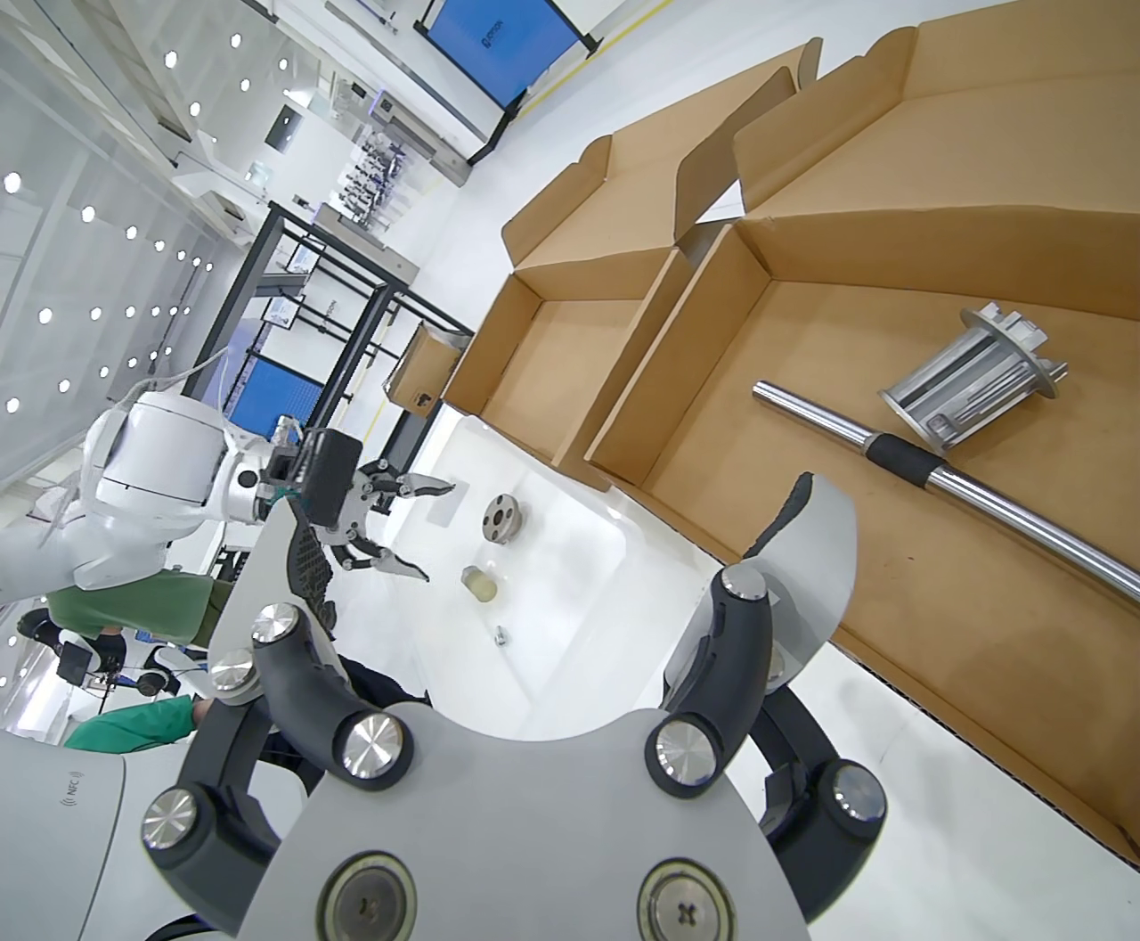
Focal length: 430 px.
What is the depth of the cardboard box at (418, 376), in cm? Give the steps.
True size ~ 29.2 cm
Edges: (402, 407), (444, 331)
Apparent size = sqrt((444 - 402)**2 + (407 - 331)**2) = 87 px
Depth = focal length * true size / apparent size = 430 * 29.2 / 87 = 144.3 cm
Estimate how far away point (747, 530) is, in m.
0.281
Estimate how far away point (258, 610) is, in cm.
8.6
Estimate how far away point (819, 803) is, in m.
0.061
